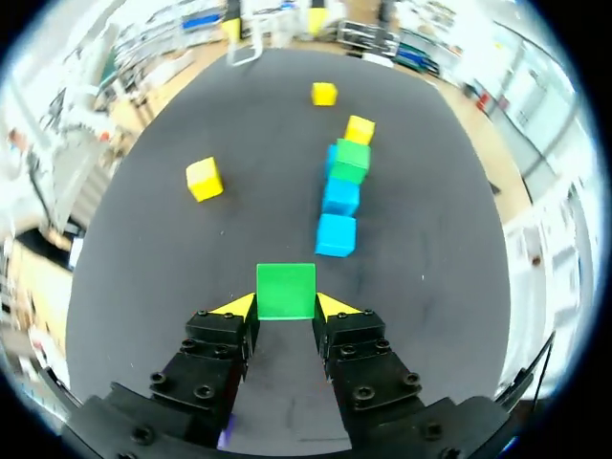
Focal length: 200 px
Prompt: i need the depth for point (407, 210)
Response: ~21.5cm

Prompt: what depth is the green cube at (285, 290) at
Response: ~9.8cm

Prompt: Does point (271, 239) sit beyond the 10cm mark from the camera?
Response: yes

